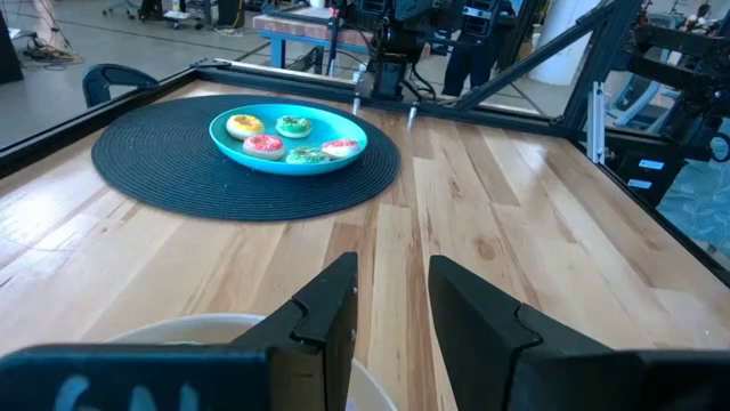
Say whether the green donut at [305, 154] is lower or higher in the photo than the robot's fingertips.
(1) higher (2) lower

1

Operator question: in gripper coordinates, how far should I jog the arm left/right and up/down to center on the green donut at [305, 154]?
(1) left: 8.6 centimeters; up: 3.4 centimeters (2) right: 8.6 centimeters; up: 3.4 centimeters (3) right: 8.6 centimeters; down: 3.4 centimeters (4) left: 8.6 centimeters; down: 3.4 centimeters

4

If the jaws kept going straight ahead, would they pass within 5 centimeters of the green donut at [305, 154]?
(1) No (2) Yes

1

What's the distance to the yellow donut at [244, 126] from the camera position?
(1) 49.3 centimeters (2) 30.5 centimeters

1

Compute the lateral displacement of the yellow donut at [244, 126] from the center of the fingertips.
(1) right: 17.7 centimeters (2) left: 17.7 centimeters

2

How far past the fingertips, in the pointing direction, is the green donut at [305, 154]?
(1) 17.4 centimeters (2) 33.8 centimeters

2

